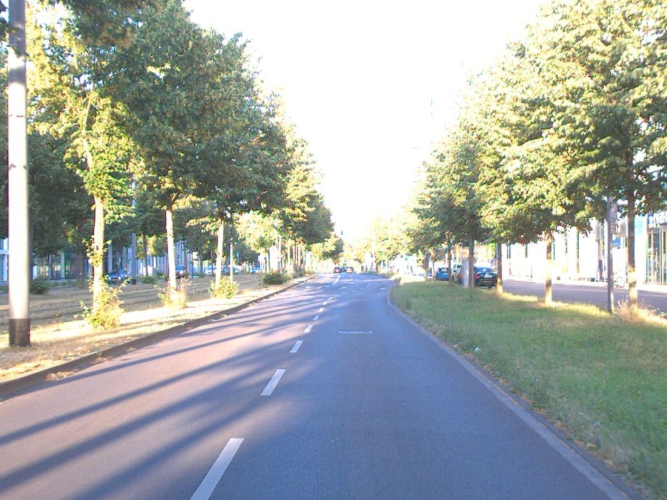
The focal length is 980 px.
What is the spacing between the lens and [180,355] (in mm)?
17948

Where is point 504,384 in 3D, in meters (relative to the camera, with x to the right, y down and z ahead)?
(2.33, 1.75, 13.18)

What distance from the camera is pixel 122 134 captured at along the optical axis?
2307 cm

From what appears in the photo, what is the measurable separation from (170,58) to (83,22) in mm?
8882

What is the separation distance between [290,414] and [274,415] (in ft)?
0.57

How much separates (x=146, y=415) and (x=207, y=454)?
8.03 feet

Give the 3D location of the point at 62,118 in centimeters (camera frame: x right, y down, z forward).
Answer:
(-628, -291, 2305)

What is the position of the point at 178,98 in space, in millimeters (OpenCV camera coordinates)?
(-3400, -3167, 21694)

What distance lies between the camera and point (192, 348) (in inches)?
774

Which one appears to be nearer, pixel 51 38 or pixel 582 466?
pixel 582 466

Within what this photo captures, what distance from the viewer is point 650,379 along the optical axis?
12.3 meters

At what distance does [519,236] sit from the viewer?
104ft

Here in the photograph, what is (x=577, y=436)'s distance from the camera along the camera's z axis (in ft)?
29.3

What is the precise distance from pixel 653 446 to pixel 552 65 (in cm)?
1426

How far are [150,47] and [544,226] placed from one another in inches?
590

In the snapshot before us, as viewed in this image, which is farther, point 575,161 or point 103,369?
point 575,161

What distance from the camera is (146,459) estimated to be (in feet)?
26.7

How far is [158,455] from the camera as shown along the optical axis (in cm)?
831

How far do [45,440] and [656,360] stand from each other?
9.49 m

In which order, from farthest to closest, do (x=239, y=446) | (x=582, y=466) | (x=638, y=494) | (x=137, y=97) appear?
1. (x=137, y=97)
2. (x=239, y=446)
3. (x=582, y=466)
4. (x=638, y=494)

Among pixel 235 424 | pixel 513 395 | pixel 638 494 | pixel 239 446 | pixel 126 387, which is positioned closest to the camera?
pixel 638 494

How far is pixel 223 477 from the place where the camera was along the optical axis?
296 inches

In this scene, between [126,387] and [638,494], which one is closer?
[638,494]
